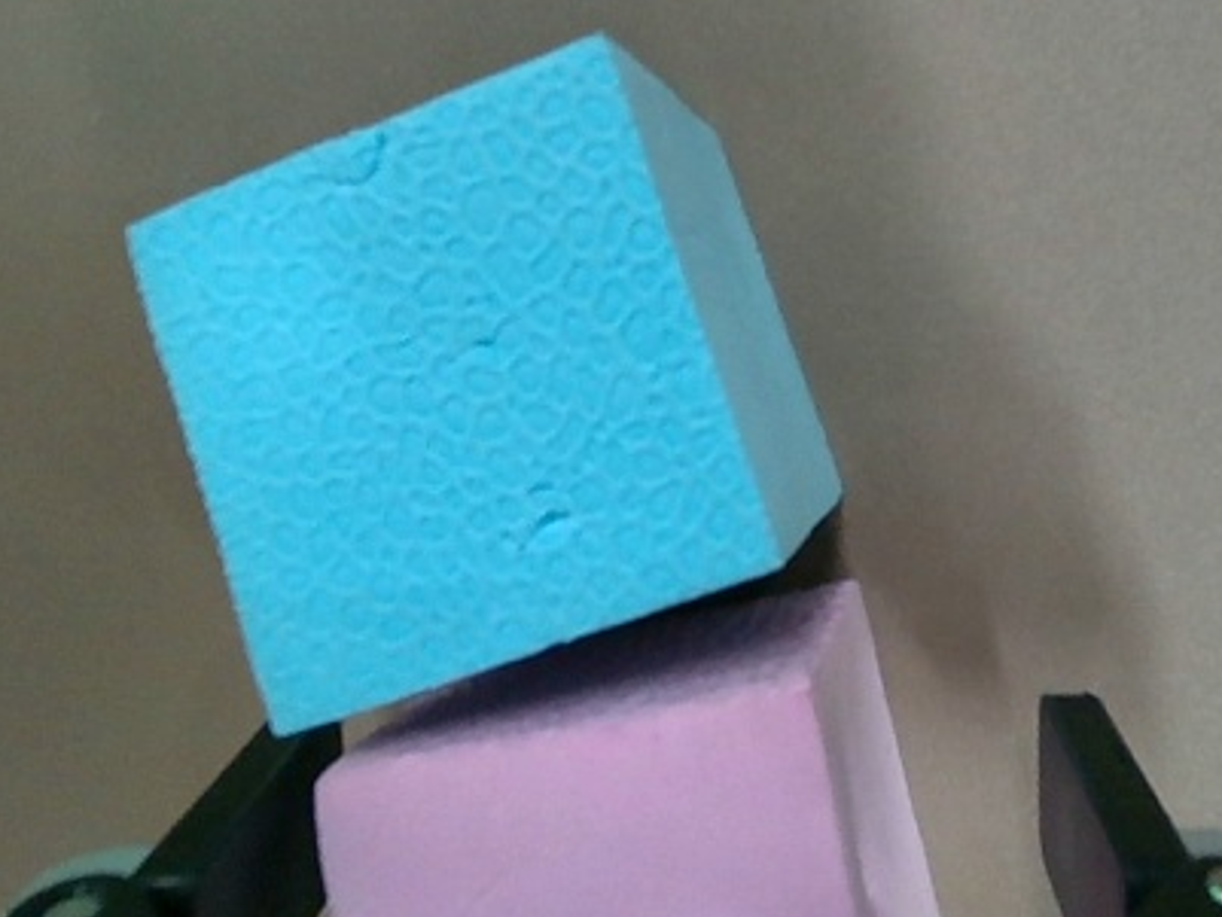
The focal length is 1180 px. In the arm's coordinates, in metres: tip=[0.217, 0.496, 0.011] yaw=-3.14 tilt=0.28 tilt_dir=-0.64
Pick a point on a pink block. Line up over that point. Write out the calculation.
Pink block: pixel (607, 863)
Spot straight below the gripper: (694, 717)
Error right in the picture ≈ 0.003 m
Error up in the picture ≈ -0.002 m
Picture right, in the arm's axes = (cos(yaw), sin(yaw)) = (cos(-3.14), sin(-3.14)) = (-1.000, -0.002)
Picture up, in the arm's axes = (-sin(yaw), cos(yaw)) = (0.002, -1.000)
Move = error right * picture right + error up * picture up = 0.003 * (-1.000, -0.002) + (-0.002) * (0.002, -1.000) = (-0.003, 0.002) m
Target = tip + move = (0.217, 0.496) + (-0.003, 0.002) = (0.214, 0.498) m
Length of the move = sqrt((-0.003)^2 + 0.002^2) = 0.004 m
Already lined up (within 0.02 m)? 0.004 < 0.02, so yes
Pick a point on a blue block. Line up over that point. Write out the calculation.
Blue block: pixel (476, 421)
Spot straight below the gripper: (694, 717)
Error right in the picture ≈ -0.011 m
Error up in the picture ≈ 0.044 m
Picture right, in the arm's axes = (cos(yaw), sin(yaw)) = (cos(-3.14), sin(-3.14)) = (-1.000, -0.002)
Picture up, in the arm's axes = (-sin(yaw), cos(yaw)) = (0.002, -1.000)
Move = error right * picture right + error up * picture up = -0.011 * (-1.000, -0.002) + 0.044 * (0.002, -1.000) = (0.011, -0.044) m
Target = tip + move = (0.217, 0.496) + (0.011, -0.044) = (0.228, 0.452) m
Length of the move = sqrt(0.011^2 + (-0.044)^2) = 0.045 m
Already lined up (within 0.02 m)? 0.045 >= 0.02, so no
